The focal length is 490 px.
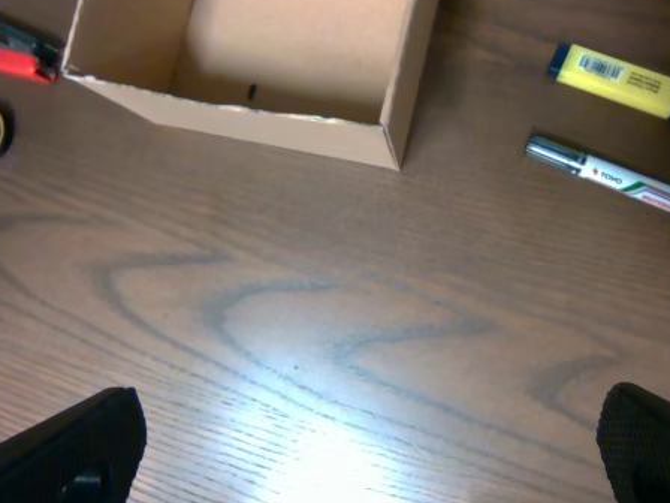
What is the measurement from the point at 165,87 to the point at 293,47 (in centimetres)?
10.2

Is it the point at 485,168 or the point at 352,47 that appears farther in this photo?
the point at 352,47

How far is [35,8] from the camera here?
1.333 feet

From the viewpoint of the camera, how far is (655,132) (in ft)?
1.005

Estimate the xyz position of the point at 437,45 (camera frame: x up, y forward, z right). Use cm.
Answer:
(14.7, 33.9, 7.4)

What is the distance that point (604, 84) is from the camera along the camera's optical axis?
301 mm

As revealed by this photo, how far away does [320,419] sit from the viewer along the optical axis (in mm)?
340

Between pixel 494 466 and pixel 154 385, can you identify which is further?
pixel 154 385

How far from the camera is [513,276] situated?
1.049ft

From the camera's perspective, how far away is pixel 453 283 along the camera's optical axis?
12.88 inches

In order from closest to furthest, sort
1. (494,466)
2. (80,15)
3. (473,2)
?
(80,15) < (494,466) < (473,2)

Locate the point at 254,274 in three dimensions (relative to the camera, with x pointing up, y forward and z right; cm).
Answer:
(-1.7, 35.6, -5.7)

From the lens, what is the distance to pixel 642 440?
3.00 inches

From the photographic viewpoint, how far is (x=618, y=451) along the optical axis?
0.084m

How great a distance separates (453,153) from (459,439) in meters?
0.194

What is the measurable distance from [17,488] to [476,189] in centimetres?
30.4

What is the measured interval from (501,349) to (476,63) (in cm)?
19.9

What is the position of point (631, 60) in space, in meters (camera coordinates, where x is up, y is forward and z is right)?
(0.129, 0.312, 0.201)

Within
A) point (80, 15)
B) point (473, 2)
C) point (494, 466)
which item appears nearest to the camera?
point (80, 15)

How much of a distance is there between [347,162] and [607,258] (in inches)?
7.40

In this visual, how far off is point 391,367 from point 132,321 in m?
0.196

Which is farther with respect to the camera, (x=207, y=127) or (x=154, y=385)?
(x=154, y=385)

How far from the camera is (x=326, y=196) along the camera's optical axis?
1.143 ft
